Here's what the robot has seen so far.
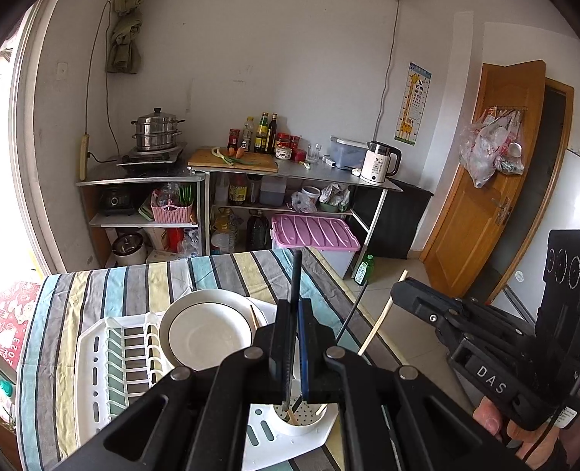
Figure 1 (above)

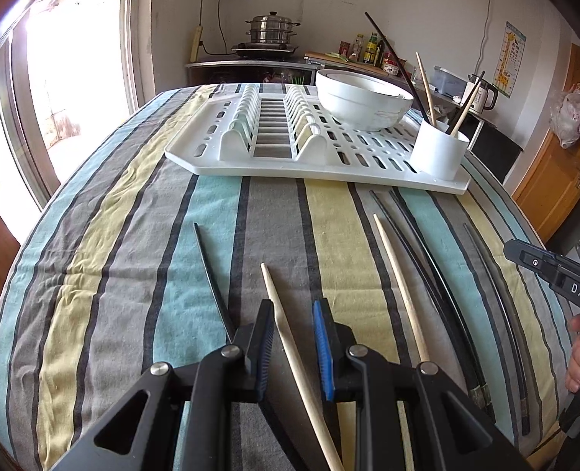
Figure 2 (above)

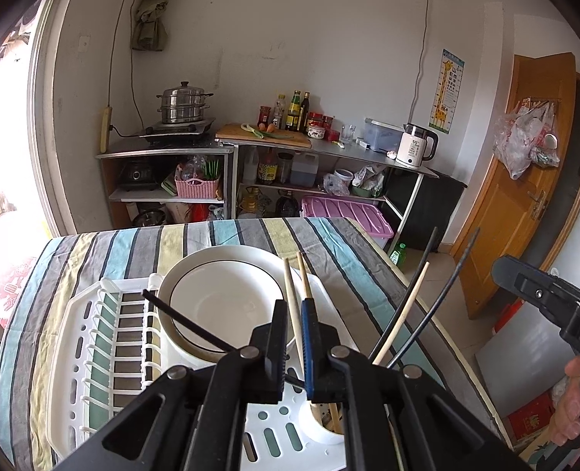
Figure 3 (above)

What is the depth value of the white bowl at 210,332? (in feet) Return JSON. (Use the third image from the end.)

{"result_ft": 1}

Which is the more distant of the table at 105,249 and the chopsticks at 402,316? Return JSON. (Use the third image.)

{"result": "table"}

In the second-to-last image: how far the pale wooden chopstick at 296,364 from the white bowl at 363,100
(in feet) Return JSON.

{"result_ft": 1}

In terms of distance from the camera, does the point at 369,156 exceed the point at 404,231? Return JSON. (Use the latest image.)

{"result": false}

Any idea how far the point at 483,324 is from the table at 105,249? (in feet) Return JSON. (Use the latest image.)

{"result_ft": 6}

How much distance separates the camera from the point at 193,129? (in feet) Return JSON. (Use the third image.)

{"result_ft": 3}

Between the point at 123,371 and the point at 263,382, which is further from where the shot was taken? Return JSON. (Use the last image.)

{"result": "point at 123,371"}

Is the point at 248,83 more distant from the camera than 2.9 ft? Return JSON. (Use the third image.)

{"result": true}

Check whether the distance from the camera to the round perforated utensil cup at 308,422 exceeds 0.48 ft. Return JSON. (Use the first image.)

{"result": true}

